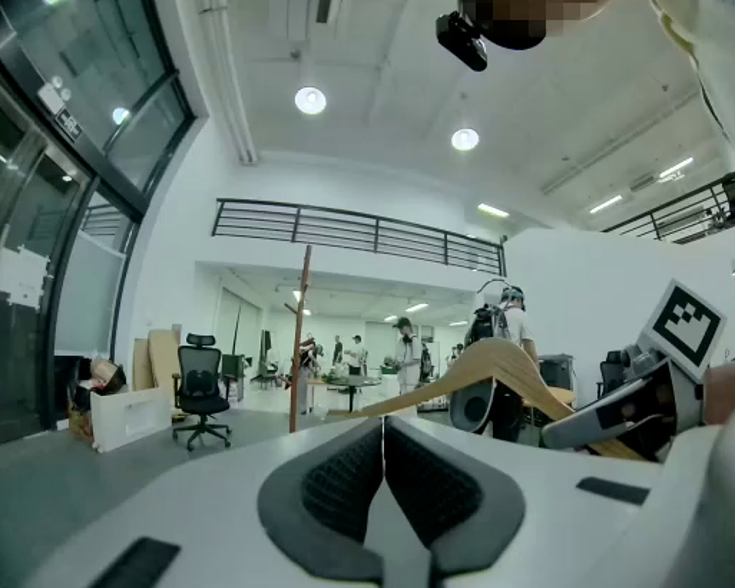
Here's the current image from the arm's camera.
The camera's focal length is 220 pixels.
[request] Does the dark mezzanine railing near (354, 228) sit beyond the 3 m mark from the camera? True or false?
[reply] True.
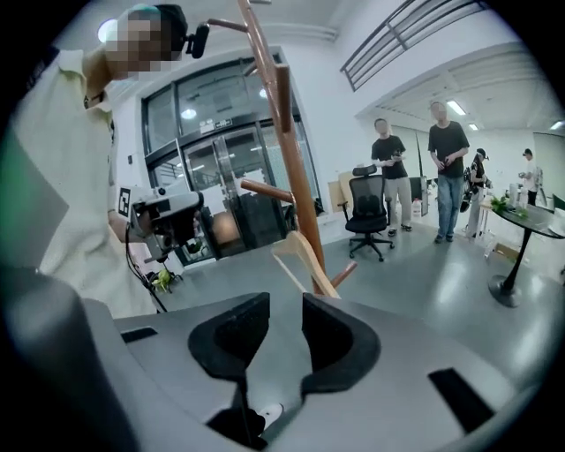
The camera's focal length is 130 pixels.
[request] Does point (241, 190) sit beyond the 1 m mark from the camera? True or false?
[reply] True.
